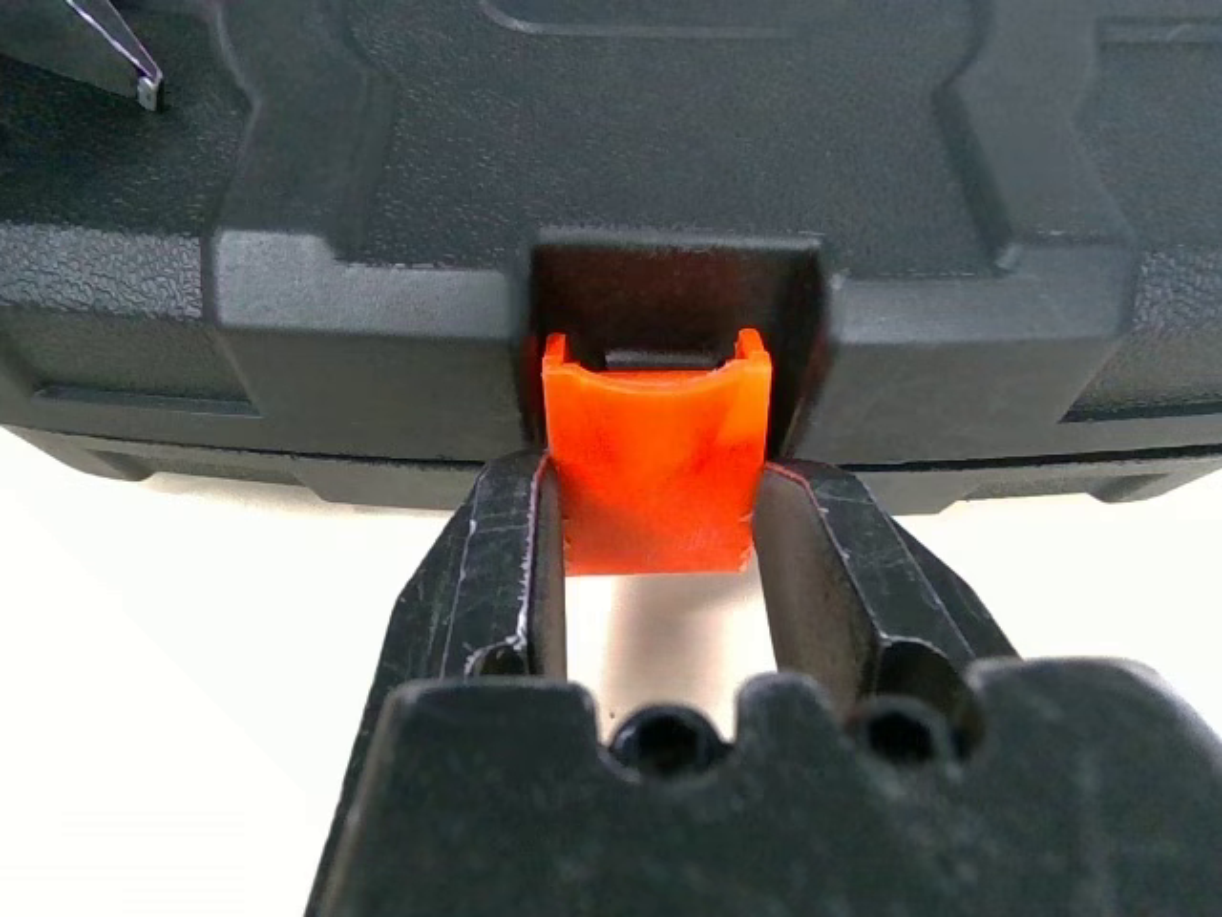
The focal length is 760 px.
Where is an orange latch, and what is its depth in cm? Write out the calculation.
Pixel: (655, 449)
Endpoints: (552, 455), (764, 449)
Apparent size = √((764 - 552)² + (455 - 449)²) = 212 px
Actual size ≈ 2.8 cm
Depth = focal length × actual size / apparent size = 760 × 2.8 / 212 = 10.0 cm
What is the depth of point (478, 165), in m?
0.094
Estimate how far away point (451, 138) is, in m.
0.096
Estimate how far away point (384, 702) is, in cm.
6.1
